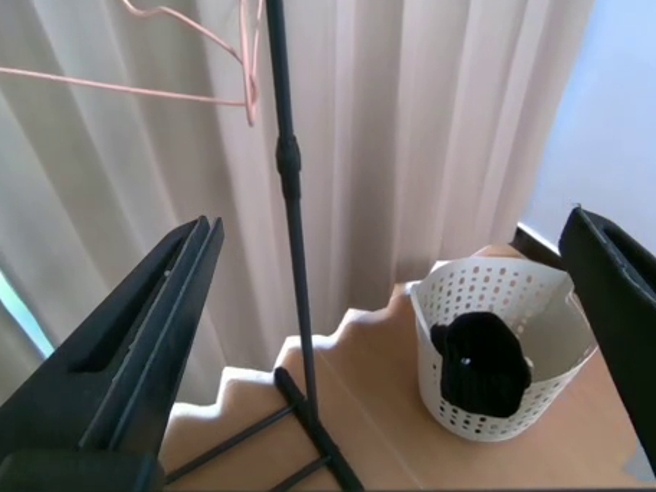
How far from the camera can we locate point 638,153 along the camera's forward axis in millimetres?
1188

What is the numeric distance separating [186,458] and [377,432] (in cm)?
47.8

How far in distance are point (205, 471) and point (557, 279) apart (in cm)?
98.4

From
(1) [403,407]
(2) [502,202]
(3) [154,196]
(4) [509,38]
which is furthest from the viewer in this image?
(2) [502,202]

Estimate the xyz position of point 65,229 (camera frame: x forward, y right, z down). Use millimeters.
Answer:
(798, -428, -27)

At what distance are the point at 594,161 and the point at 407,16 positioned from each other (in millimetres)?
765

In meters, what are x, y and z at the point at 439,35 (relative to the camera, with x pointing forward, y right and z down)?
(0.963, 0.232, -0.437)

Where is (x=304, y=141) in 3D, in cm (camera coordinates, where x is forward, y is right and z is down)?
(94.9, -4.5, -20.9)

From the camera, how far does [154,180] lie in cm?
84.8

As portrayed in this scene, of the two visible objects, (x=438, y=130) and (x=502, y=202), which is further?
(x=502, y=202)

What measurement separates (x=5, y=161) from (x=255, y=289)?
54.2cm

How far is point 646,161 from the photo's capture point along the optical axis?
46.36 inches

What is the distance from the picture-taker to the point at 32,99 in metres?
0.66

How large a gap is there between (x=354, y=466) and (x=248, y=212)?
0.67m

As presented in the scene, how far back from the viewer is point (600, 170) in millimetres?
1297

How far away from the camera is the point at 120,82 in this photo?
0.73 meters

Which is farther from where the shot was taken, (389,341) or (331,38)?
(389,341)

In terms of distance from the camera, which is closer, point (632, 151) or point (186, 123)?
point (186, 123)

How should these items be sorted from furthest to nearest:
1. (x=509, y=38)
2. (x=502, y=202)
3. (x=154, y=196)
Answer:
(x=502, y=202) → (x=509, y=38) → (x=154, y=196)

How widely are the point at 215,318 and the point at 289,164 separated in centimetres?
62.8

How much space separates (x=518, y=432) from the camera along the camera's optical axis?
113.9 cm

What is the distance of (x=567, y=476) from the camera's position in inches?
43.38

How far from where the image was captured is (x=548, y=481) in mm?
1097
